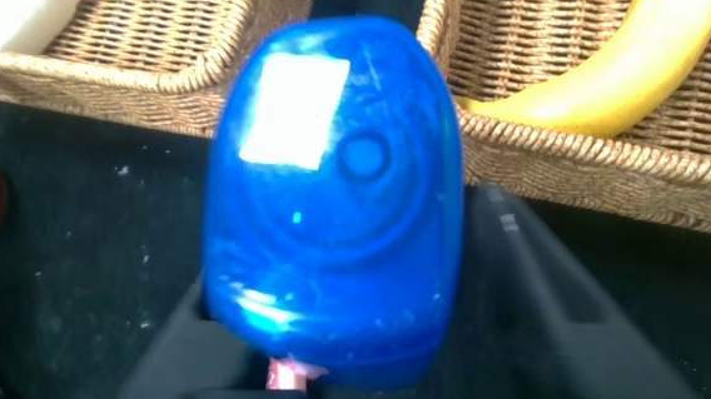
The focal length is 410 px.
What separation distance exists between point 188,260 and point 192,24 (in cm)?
14.5

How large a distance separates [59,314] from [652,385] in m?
0.276

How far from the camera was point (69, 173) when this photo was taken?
249mm

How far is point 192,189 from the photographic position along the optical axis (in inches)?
9.15

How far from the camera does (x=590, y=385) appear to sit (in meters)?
0.078

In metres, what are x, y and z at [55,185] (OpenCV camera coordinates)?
(-0.186, -0.009, 0.249)

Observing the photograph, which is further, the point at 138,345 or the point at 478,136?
the point at 138,345

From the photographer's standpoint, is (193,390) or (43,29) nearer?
(193,390)

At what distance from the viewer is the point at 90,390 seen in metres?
0.215

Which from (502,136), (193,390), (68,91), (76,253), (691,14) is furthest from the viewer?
(76,253)

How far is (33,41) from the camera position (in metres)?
0.253

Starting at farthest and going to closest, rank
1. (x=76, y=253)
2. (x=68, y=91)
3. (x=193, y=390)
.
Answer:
1. (x=76, y=253)
2. (x=68, y=91)
3. (x=193, y=390)

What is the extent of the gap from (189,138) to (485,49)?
173mm

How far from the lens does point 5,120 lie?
26.7 centimetres

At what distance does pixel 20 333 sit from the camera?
230mm

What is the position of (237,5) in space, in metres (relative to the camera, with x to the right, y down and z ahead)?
(-0.050, -0.082, 0.174)

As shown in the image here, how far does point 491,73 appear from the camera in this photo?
21.2cm

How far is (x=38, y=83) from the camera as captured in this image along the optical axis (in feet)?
0.675

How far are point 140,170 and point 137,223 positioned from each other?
3.2cm

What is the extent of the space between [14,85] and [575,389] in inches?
11.59

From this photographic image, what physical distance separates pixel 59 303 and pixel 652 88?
1.043ft

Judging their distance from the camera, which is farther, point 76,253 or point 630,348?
point 76,253

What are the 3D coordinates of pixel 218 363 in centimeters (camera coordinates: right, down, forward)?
(-2.9, 3.4, 8.3)
